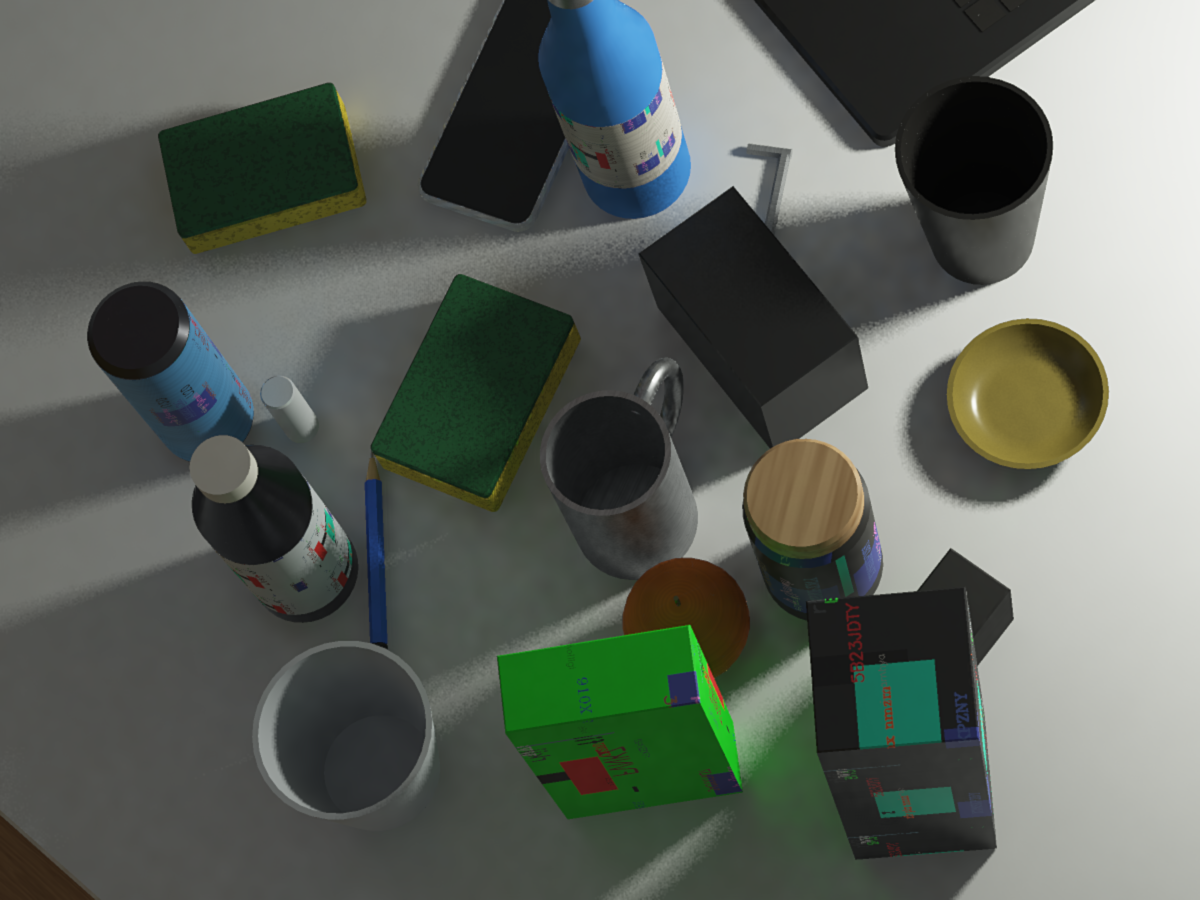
The bowl is approximately eight centimetres in width.
Measured from the camera, the cup at x=348, y=737 is one hundred sixty centimetres away.
From the cup at x=348, y=737 to the mug at x=618, y=469 it is twenty centimetres.
